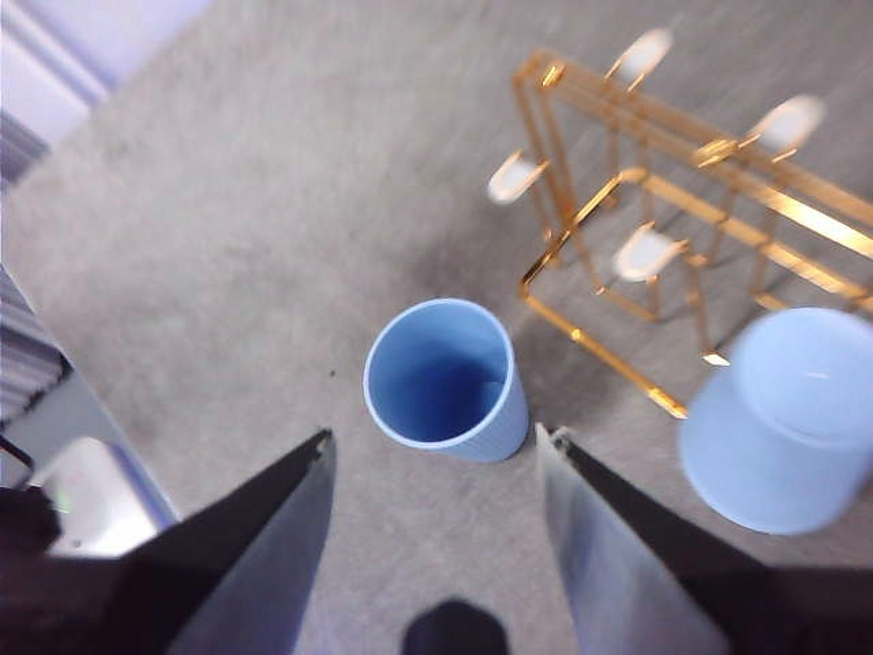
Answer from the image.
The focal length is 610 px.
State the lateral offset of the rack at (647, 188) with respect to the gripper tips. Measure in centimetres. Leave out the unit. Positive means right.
14.4
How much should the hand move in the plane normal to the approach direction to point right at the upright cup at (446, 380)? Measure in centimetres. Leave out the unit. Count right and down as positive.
(-0.1, 10.9)
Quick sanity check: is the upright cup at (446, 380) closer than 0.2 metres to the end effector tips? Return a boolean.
False
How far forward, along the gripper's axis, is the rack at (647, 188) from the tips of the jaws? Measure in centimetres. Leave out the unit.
34.6
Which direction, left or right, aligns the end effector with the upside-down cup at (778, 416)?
right
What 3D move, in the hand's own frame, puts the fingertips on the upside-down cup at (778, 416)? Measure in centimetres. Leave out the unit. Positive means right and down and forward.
(12.0, 4.0, 9.4)
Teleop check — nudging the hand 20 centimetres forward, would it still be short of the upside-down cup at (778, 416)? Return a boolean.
False
